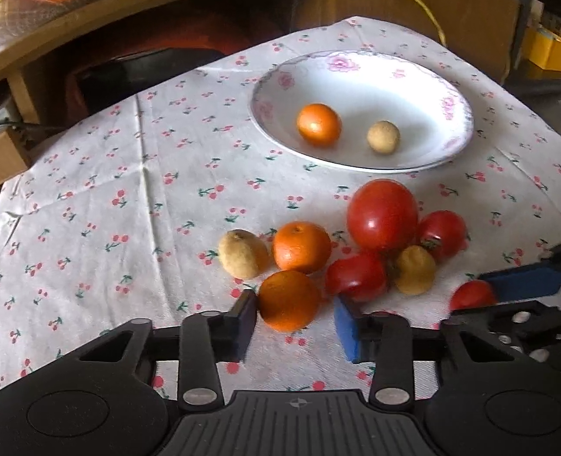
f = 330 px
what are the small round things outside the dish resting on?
a printed tablecloth

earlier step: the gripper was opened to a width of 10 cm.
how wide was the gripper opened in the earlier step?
it was opened to 10 cm.

What's the camera depth reading for the white cherry-print tablecloth at (124,175) (mm)? A rough figure will do.
254

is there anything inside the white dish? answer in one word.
yes

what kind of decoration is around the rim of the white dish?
the rim has a pink floral pattern.

